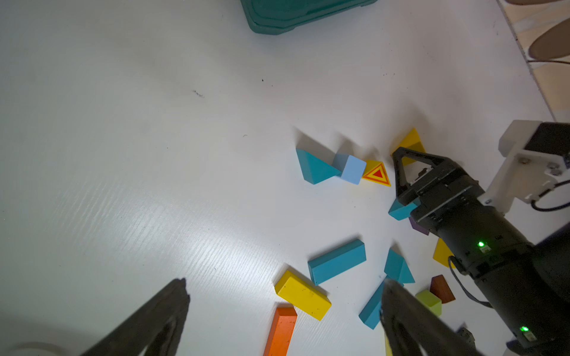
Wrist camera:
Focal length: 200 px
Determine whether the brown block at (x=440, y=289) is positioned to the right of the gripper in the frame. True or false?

True.

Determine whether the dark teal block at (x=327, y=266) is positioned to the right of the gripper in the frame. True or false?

True.

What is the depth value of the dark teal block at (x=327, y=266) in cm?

28.3 centimeters.

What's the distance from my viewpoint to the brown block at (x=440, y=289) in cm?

37.7 centimeters.

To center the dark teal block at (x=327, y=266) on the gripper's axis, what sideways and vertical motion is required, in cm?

Right by 6.1 centimeters and down by 14.5 centimeters.

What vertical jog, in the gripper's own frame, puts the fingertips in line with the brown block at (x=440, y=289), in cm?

Down by 26.1 centimeters.

